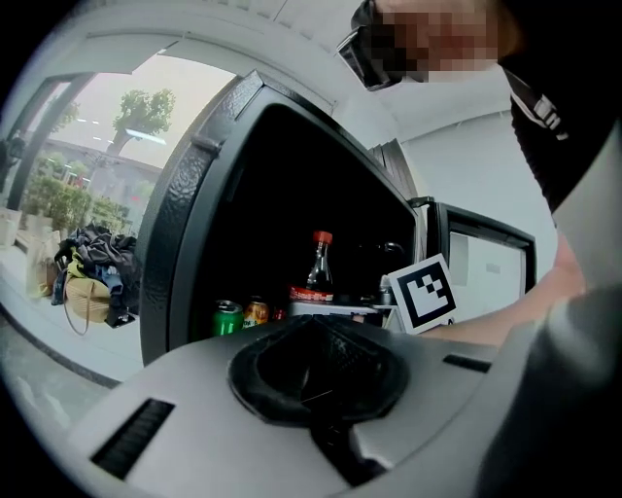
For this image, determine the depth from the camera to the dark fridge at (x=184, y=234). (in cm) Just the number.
7.5
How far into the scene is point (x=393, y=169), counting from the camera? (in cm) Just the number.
73.9
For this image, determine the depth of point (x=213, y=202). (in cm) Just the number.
8.4
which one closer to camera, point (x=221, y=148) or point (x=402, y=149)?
point (x=221, y=148)
